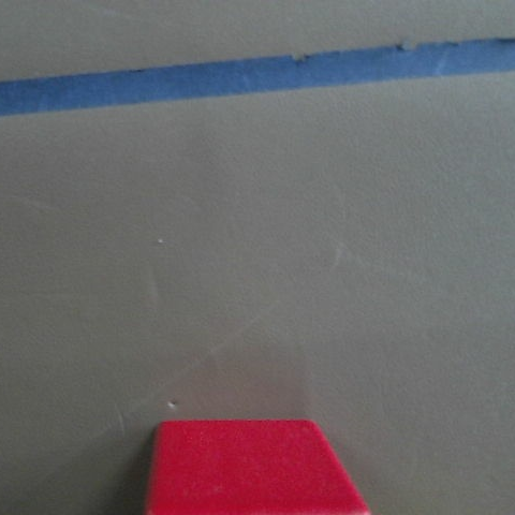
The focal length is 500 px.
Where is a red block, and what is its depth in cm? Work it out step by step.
Position in the image: (215, 467)
Edge pixels: (152, 467), (342, 467)
Size in the image = 342 - 152 = 190 px
Actual size ~ 4.7 cm
Depth = focal length * actual size / size in the image = 500 * 4.7 / 190 = 12.4 cm
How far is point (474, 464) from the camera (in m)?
0.16
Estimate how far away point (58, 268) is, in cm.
15.1
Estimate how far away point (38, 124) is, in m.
0.15
